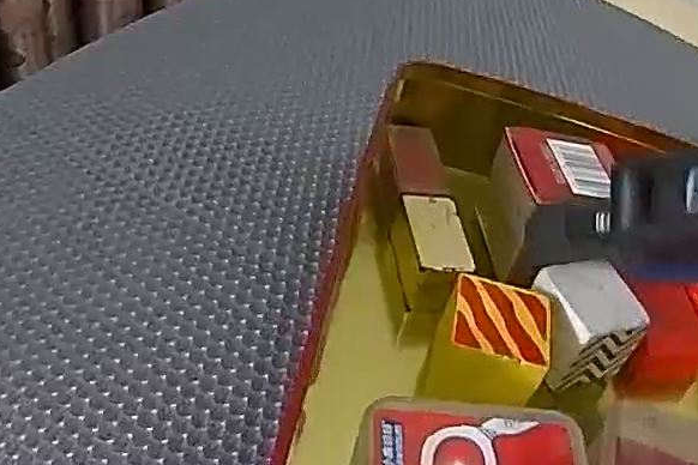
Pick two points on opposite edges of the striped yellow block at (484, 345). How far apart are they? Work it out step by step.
Physical size: about 3.8 cm
Edge pixels: (434, 332), (548, 363)
Size in pixels = sqrt((548 - 434)^2 + (363 - 332)^2) = 118 px
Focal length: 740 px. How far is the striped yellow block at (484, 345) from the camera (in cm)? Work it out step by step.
Distance from the camera = focal length * physical size / size in pixels = 740 * 3.8 / 118 = 23.8 cm
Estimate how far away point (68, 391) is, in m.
0.242
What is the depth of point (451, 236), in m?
0.276
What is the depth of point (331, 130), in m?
0.348
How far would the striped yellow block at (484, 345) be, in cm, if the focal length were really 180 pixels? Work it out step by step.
Distance from the camera = focal length * physical size / size in pixels = 180 * 3.8 / 118 = 5.8 cm
